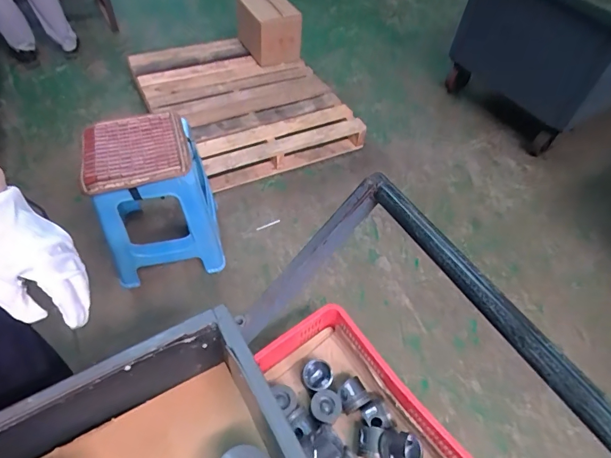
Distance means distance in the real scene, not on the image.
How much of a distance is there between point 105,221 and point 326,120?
103.4cm

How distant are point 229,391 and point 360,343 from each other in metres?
0.538

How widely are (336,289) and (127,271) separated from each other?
70.1 centimetres

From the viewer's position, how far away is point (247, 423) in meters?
0.639

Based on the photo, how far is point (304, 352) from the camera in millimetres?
1226

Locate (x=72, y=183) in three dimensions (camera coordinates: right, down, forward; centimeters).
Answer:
(-97.4, -18.8, 165.1)

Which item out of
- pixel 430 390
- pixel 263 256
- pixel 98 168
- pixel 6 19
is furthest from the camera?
pixel 6 19

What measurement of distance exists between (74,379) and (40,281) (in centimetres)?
21.5

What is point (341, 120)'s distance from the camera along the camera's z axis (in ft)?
5.785

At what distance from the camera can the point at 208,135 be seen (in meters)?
1.665

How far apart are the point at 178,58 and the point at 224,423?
1738 millimetres

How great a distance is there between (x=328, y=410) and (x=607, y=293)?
1.107 meters

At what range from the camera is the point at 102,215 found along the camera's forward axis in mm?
1090

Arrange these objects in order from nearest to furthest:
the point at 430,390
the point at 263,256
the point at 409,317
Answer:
the point at 430,390, the point at 409,317, the point at 263,256

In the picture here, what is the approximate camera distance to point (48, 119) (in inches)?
70.42

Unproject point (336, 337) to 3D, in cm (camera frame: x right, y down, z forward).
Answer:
(9.6, 33.7, 122.0)

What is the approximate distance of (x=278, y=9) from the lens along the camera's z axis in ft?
5.702

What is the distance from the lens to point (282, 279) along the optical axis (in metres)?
0.586

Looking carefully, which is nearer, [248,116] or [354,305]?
[354,305]

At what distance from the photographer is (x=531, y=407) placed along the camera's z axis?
3.844ft

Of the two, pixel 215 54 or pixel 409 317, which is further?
pixel 215 54

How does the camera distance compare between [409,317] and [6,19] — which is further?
[6,19]

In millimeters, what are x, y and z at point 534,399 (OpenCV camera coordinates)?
(686, 511, 1182)
